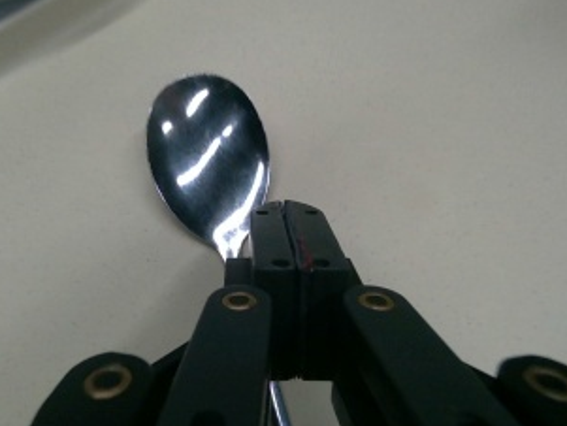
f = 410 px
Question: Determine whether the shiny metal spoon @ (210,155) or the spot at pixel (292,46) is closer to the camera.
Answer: shiny metal spoon @ (210,155)

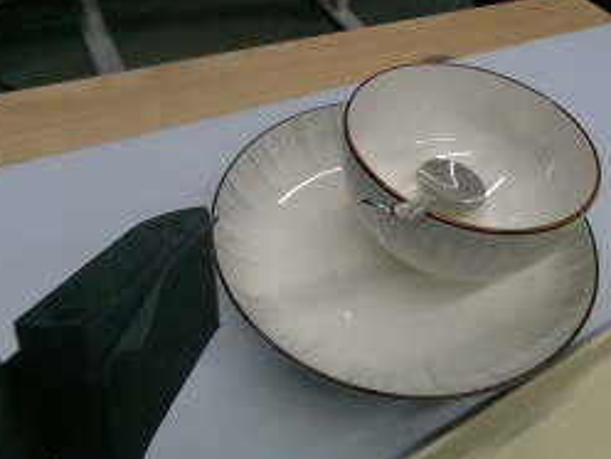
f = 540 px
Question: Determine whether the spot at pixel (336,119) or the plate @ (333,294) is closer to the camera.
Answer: plate @ (333,294)

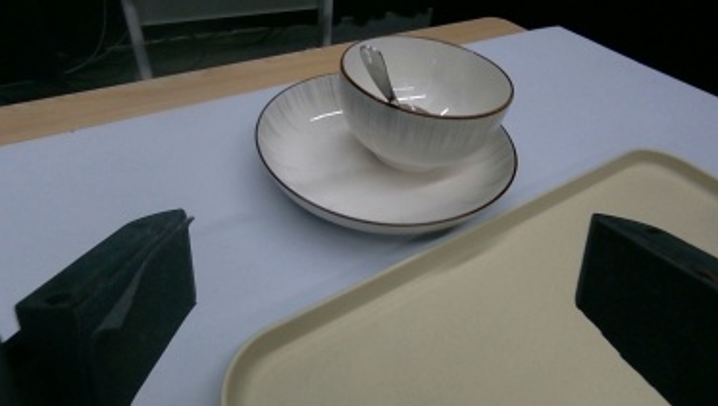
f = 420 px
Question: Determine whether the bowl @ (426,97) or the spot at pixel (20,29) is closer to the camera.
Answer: bowl @ (426,97)

